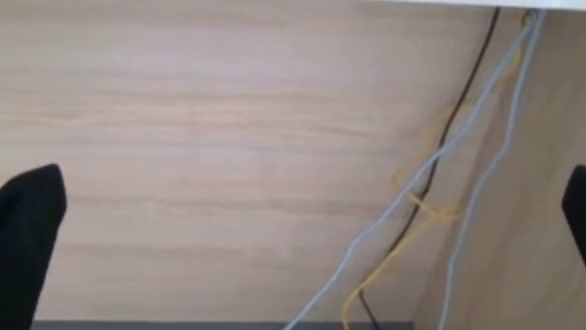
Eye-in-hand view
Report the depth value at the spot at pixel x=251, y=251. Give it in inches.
41.3 in from the camera.

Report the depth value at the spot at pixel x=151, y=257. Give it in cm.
About 104.0 cm.

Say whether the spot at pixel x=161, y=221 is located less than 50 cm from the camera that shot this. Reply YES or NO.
NO

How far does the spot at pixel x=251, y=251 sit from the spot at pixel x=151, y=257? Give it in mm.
About 159 mm apart.

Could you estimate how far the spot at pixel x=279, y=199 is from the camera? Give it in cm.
I'd say 97.6 cm.

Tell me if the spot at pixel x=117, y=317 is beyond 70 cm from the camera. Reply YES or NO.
YES

